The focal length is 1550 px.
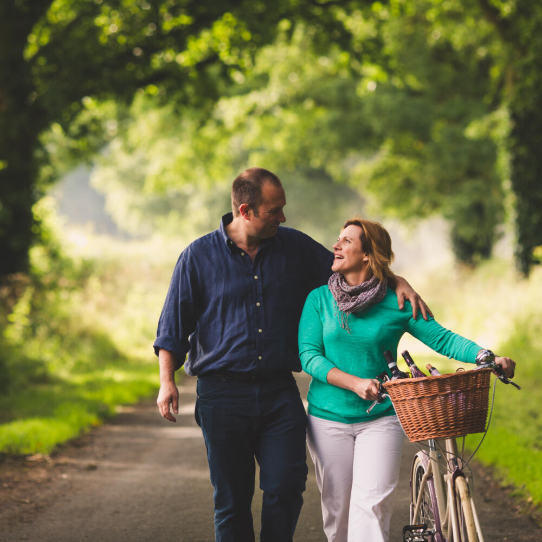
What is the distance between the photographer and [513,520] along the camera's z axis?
1130 centimetres

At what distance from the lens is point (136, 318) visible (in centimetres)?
3591

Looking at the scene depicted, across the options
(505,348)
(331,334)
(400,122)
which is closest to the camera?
(331,334)

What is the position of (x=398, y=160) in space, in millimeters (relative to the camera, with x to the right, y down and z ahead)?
(4590, -3966, 55750)

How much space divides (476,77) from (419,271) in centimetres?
1957

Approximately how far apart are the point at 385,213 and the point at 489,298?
2414 cm

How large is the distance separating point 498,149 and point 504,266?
10.8 feet

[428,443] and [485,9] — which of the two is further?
[485,9]

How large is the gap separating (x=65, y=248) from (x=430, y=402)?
28691mm

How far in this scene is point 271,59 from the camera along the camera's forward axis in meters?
53.9

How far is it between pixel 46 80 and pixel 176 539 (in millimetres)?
16862

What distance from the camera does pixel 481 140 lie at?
4912cm

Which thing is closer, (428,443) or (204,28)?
(428,443)

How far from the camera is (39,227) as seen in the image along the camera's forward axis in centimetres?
2633

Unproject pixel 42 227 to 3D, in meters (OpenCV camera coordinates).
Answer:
(-3.99, -0.75, 27.08)

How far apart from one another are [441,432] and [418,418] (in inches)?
4.6

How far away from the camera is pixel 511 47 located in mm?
31953

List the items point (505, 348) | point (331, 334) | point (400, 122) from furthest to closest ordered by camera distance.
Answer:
point (400, 122) → point (505, 348) → point (331, 334)

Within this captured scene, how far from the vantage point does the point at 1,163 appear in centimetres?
2494

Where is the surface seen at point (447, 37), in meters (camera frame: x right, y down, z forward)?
(4.94, -6.54, 43.44)

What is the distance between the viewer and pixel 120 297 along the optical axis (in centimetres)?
4003

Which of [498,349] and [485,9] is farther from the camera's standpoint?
[485,9]

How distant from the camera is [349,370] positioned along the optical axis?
25.6ft
